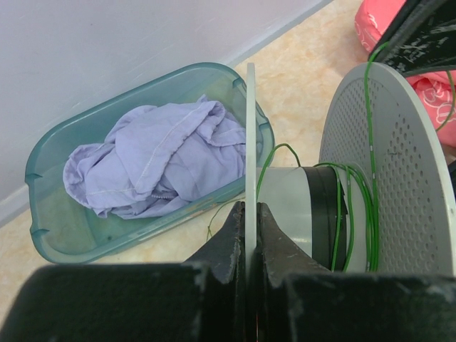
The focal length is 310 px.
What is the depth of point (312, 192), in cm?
16.0
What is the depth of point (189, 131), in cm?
46.0
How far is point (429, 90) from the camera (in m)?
0.459
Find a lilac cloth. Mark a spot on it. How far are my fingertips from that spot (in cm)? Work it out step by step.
Where the fingertips would meet: pixel (252, 211), depth: about 14.9 cm
Lilac cloth: pixel (170, 154), depth: about 44.2 cm
Ahead = object depth - fingertip depth = 44.2 - 14.9 = 29.3 cm
Right of the fingertips: about -11.7 cm
Down from the fingertips: about -4.2 cm
Distance = sqrt(ahead^2 + right^2 + down^2) = sqrt(29.3^2 + (-11.7)^2 + (-4.2)^2) = 31.8 cm
